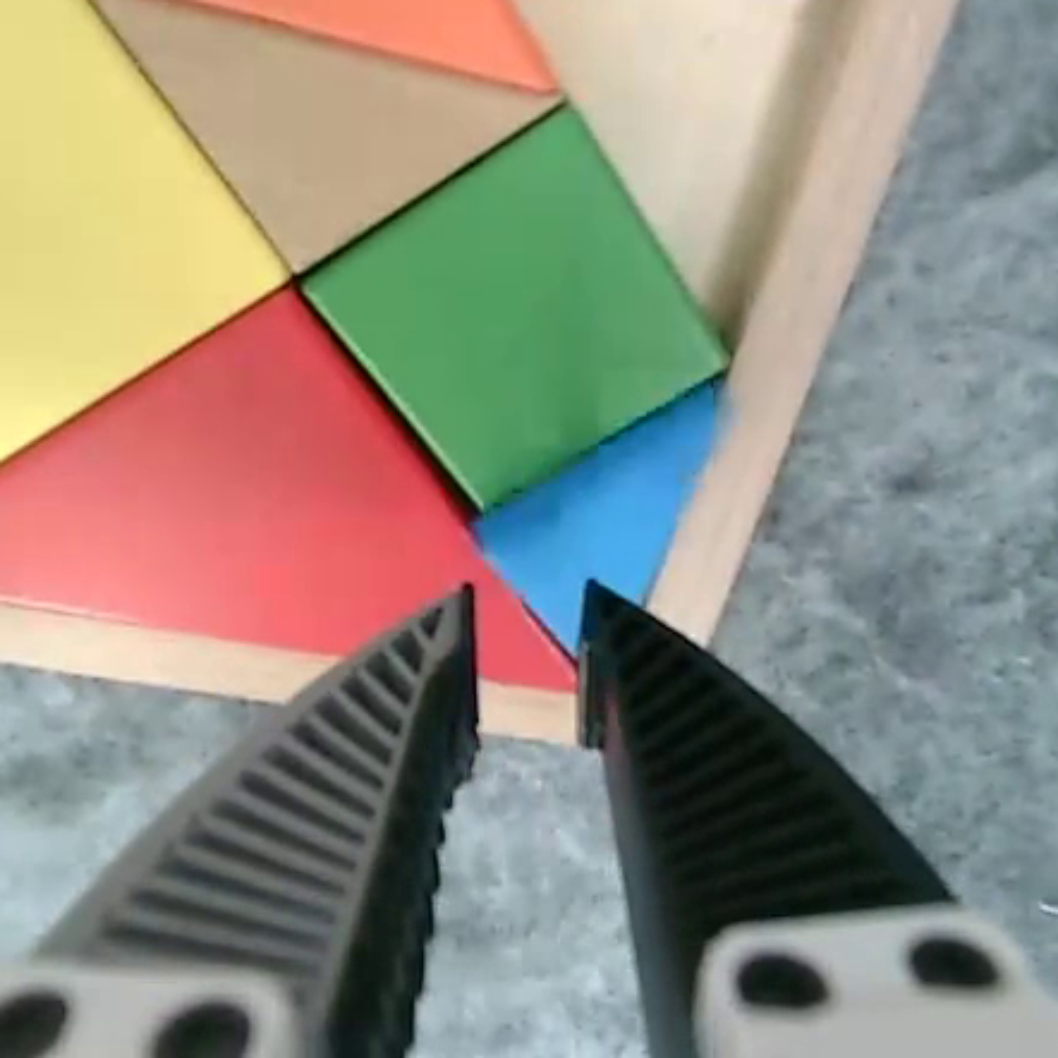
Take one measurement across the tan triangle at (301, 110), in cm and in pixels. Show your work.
True size ~ 2.2 cm
Endpoints: (268, 239), (320, 38)
Size in pixels = sqrt((320 - 268)**2 + (239 - 38)**2) = 208 px
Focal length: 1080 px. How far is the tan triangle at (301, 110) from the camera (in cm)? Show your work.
Distance from the camera = focal length * true size / size in pixels = 1080 * 2.2 / 208 = 11.4 cm
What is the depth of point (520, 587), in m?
0.143
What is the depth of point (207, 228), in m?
0.119
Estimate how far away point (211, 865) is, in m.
0.085
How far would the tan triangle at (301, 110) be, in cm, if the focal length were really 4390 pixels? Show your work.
Distance from the camera = focal length * true size / size in pixels = 4390 * 2.2 / 208 = 46.4 cm
